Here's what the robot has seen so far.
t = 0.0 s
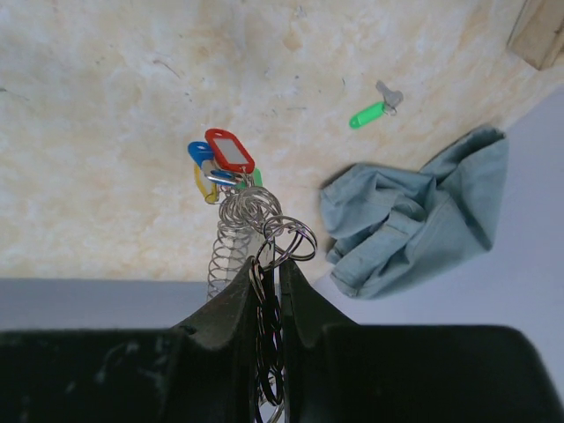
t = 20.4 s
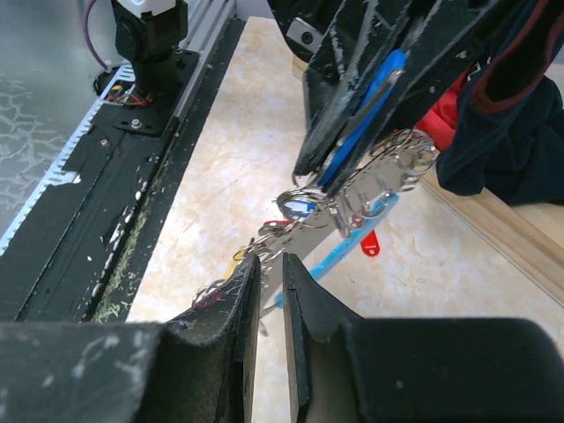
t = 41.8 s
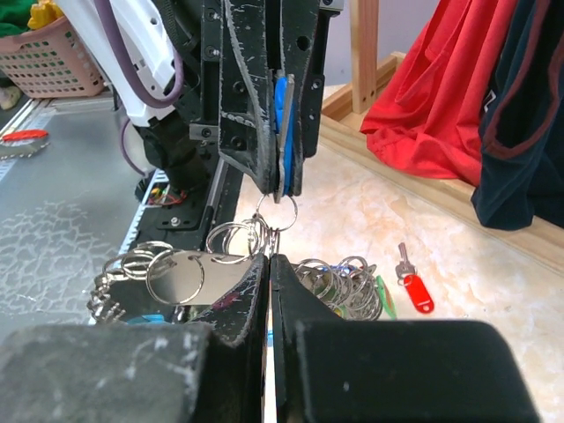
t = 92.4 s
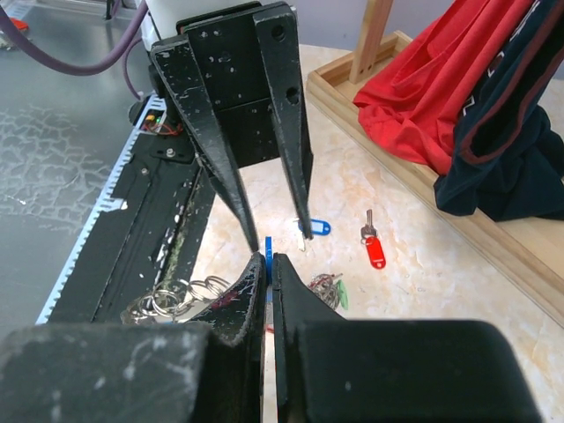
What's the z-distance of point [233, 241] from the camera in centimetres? 49.2
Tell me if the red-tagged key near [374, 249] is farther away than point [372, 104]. Nope.
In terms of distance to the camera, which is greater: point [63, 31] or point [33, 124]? point [63, 31]
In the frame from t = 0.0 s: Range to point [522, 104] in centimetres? 51.2
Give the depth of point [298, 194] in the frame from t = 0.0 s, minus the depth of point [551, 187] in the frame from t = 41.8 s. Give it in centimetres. 11.7
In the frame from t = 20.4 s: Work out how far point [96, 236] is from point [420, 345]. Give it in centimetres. 43.1
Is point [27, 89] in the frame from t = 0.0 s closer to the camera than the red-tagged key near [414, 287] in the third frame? Yep.
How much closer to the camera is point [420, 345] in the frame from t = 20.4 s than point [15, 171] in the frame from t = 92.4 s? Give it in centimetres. 49.0
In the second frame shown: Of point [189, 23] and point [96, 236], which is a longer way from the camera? point [189, 23]
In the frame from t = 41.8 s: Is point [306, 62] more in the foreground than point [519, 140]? Yep.
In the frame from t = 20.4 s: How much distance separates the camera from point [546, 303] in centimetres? 39.4
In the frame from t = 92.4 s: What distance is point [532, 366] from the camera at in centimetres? 42.6
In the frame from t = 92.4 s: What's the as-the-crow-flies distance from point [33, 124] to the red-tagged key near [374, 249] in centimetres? 59.1
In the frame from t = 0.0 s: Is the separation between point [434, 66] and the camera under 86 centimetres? Yep.
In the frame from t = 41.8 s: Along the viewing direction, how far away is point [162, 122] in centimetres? 45.1
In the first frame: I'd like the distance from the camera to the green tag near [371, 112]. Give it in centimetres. 41.7
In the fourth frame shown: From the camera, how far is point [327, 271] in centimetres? 47.5
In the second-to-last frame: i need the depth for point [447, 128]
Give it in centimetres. 44.4
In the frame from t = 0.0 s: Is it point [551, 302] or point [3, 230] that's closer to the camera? point [3, 230]
